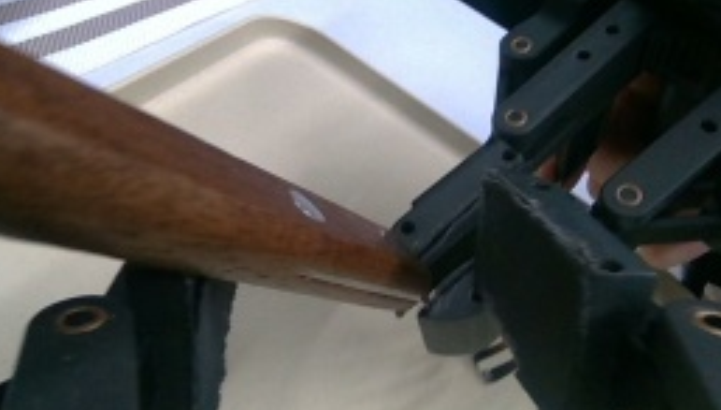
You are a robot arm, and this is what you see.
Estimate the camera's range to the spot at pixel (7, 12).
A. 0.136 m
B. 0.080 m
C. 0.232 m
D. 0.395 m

C

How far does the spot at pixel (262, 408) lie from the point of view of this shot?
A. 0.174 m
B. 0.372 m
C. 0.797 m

A

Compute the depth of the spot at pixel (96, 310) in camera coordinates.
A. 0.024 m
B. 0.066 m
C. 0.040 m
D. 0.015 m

B

